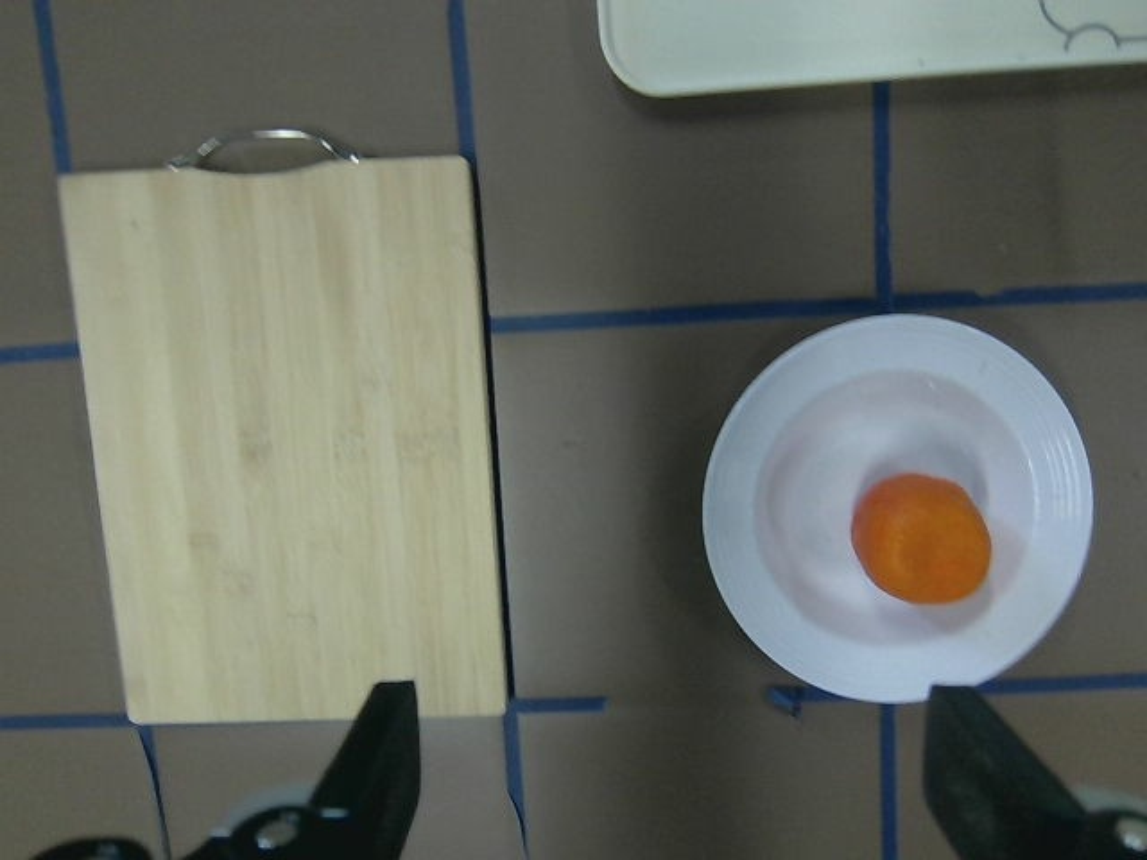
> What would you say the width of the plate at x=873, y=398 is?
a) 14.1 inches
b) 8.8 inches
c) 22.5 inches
b)
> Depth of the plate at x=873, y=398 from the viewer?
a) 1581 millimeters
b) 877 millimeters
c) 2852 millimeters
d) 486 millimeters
d)
